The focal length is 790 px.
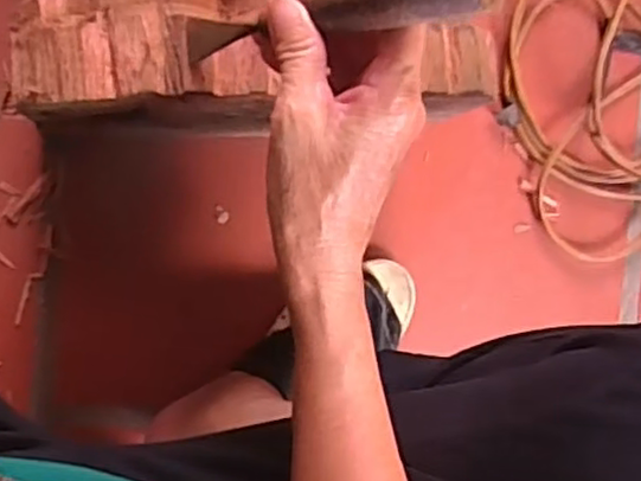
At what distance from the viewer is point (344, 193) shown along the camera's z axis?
33.9 centimetres

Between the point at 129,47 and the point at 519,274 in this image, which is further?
the point at 519,274

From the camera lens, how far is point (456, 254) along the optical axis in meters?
0.701

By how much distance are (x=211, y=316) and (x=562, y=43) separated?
0.388 meters

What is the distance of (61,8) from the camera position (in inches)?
17.05

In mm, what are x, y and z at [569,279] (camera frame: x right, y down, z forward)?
(219, 34, 715)

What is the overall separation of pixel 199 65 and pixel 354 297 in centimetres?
15.7

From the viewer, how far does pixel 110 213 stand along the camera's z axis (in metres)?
0.621

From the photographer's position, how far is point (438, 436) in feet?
1.245

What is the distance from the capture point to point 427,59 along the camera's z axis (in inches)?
17.75

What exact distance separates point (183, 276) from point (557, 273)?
32.9 centimetres

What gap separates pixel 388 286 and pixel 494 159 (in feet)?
0.481

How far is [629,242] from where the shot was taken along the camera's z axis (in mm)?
732

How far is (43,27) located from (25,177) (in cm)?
19.8

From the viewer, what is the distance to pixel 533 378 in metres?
0.374

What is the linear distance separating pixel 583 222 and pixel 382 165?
1.393ft

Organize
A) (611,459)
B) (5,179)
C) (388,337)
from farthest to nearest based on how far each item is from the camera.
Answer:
1. (388,337)
2. (5,179)
3. (611,459)

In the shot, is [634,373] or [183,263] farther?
[183,263]

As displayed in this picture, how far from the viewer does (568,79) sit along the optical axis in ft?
2.304

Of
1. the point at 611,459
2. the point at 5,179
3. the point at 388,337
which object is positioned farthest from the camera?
the point at 388,337

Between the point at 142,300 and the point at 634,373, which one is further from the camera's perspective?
the point at 142,300

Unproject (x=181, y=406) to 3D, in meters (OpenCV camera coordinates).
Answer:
(-0.108, 0.129, 0.605)

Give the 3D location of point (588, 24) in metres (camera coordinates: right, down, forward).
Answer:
(0.232, -0.189, 0.700)
